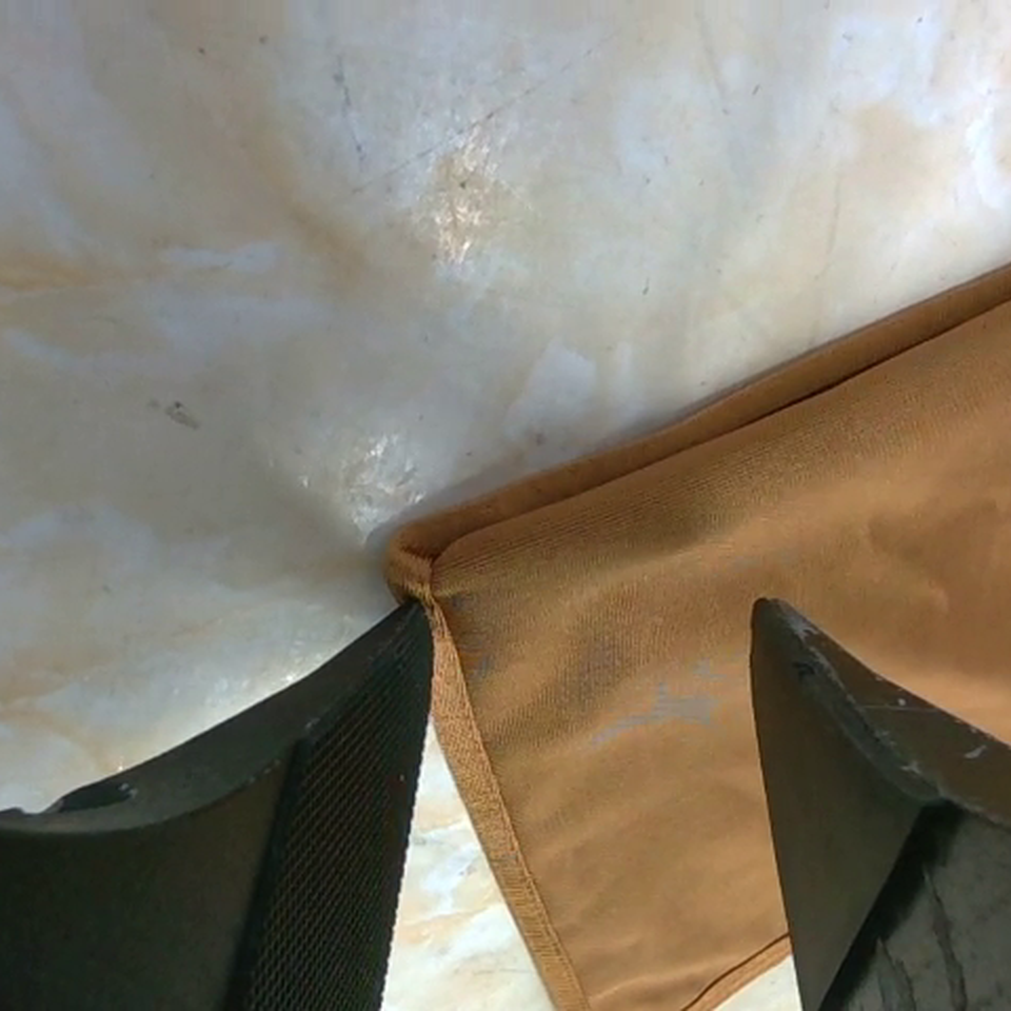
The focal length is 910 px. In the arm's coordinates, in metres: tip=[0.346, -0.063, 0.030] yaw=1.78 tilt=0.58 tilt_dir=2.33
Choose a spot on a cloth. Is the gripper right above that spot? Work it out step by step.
Cloth: at (980, 483)
Where the gripper would land: (559, 587)
Gap right in the image ≈ 0.107 m
Gap up in the image ≈ -0.010 m (measured parallel to the ground, though from here the point appears above the landing spot)
Image right, in the arm's axes = (cos(yaw), sin(yaw)) = (cos(1.78), sin(1.78)) = (-0.208, 0.978)
Image up, in the arm's axes = (-sin(yaw), cos(yaw)) = (-0.978, -0.208)
Move = gap right × image right + gap up × image up = 0.107 × (-0.208, 0.978) + (-0.010) × (-0.978, -0.208) = (-0.012, 0.107) m
New position = tip + move = (0.346, -0.063) + (-0.012, 0.107) = (0.334, 0.044) m
Distance to move = √((-0.012)² + 0.107²) = 0.108 m
Lined up (within 0.02 m)? 0.108 ≥ 0.02, so no
